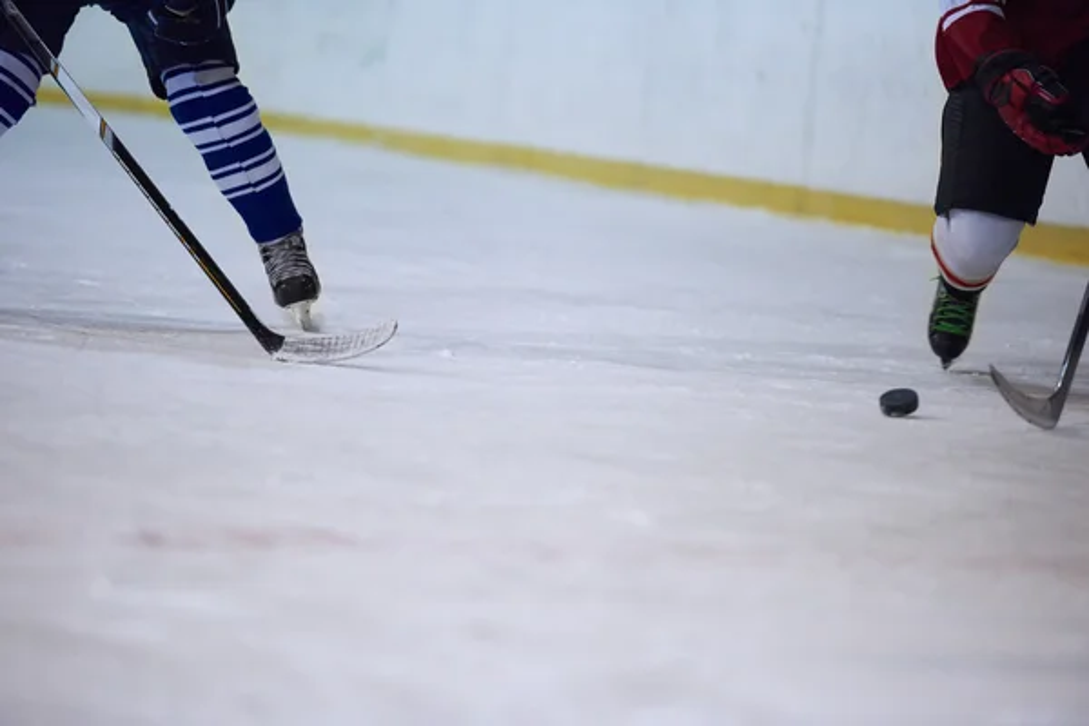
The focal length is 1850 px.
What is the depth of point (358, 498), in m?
3.00
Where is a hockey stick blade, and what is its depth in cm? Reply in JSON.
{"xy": [334, 345], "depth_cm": 382.0}
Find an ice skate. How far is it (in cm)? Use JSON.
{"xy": [293, 276], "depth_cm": 394.0}
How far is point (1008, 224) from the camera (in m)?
3.84
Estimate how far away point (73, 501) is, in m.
2.91
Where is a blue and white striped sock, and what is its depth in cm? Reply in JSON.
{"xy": [233, 146], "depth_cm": 387.9}
